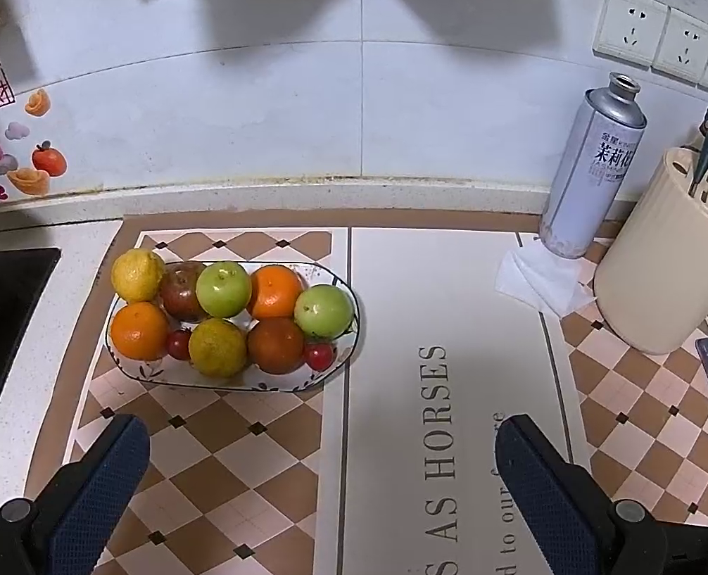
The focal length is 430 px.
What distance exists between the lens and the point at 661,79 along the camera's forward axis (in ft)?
1.293

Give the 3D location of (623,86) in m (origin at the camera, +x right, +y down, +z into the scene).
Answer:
(0.289, -0.212, 0.359)

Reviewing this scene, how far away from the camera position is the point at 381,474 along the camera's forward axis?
14.44 inches

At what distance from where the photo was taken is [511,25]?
0.378 metres

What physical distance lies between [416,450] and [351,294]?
0.571ft

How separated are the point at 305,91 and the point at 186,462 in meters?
0.410

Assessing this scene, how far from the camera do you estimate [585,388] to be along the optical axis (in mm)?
416

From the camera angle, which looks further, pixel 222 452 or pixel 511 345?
pixel 511 345

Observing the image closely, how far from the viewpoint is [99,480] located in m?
0.075

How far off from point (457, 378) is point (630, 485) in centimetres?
22.7

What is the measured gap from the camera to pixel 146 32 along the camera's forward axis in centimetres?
37.2

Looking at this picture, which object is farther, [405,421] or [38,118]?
[38,118]

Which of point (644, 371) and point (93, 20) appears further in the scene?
point (644, 371)

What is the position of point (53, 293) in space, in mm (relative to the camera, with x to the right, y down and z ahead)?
(-404, 7, 487)

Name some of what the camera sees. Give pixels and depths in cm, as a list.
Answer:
- oval plate (233, 382): 40.4 cm
- utensil holder (669, 275): 36.5 cm
- checkered mat (212, 472): 36.1 cm
- silver can (595, 169): 42.3 cm

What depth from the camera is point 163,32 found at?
1.234 feet

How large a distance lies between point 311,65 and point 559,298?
14.99 inches

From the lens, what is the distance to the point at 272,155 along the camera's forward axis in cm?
52.2
